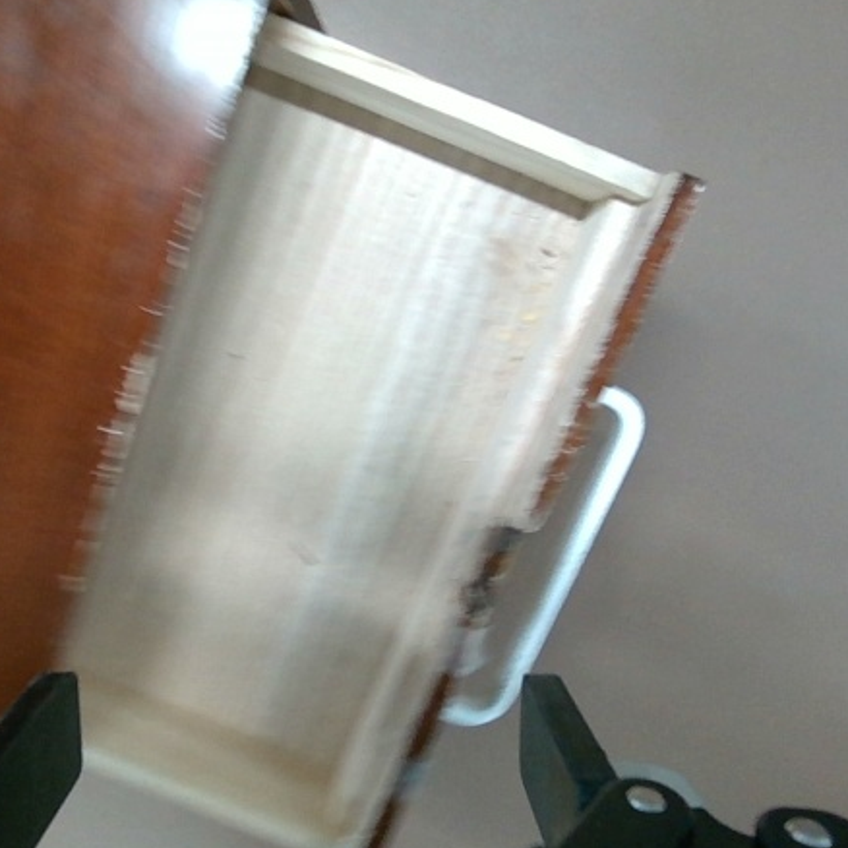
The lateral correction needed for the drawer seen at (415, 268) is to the right.
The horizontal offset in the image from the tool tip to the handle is 4.6 in to the right.
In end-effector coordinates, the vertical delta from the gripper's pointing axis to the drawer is 4.5 in up.
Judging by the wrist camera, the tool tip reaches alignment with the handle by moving up.
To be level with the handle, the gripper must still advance 6.3 in.
